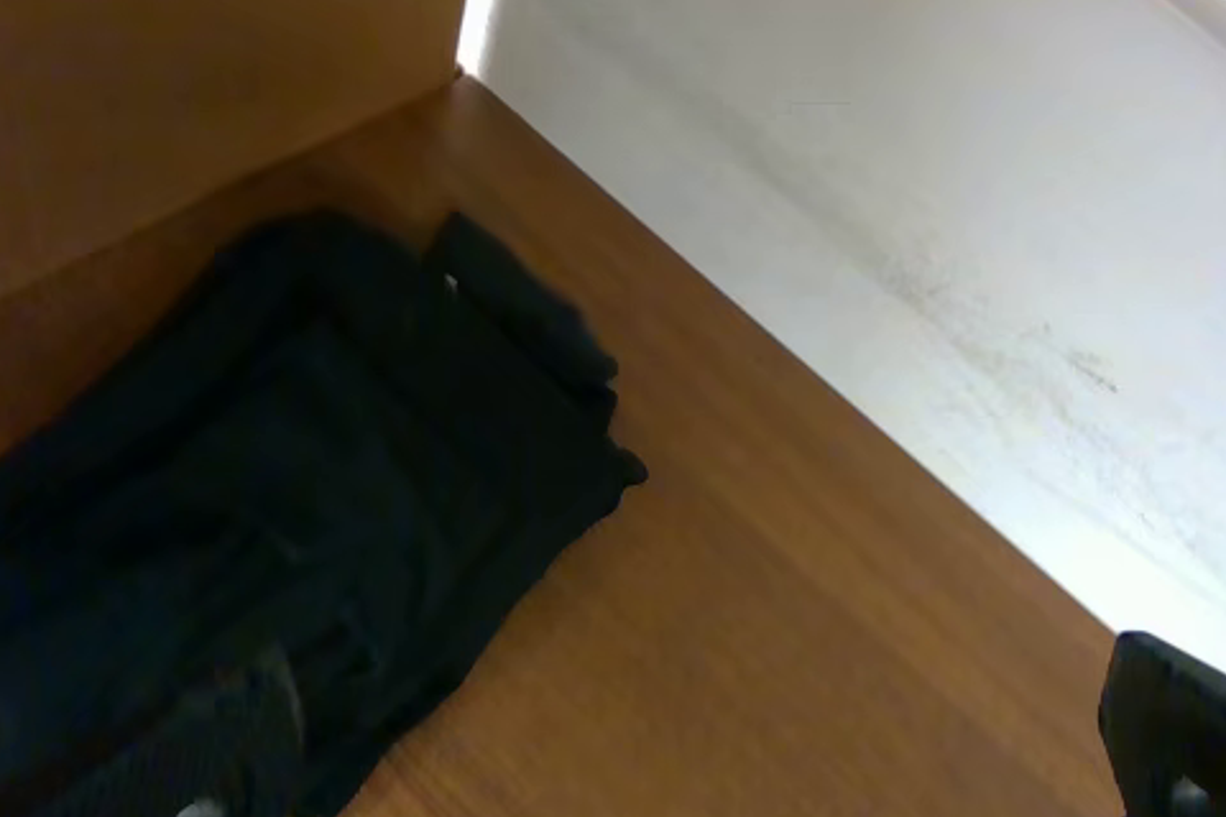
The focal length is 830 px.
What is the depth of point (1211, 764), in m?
0.076
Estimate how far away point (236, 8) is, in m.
0.484
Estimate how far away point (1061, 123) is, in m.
0.464
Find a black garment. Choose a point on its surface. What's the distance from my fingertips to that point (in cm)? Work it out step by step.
Where the fingertips would meet: at (697, 681), depth: about 9.5 cm
Black garment: at (323, 476), depth: about 42.5 cm
Ahead = object depth - fingertip depth = 42.5 - 9.5 = 33.0 cm
Right of the fingertips: about -19.6 cm
Down from the fingertips: about 1.2 cm
Distance = sqrt(ahead^2 + right^2 + down^2) = sqrt(33.0^2 + (-19.6)^2 + 1.2^2) = 38.4 cm
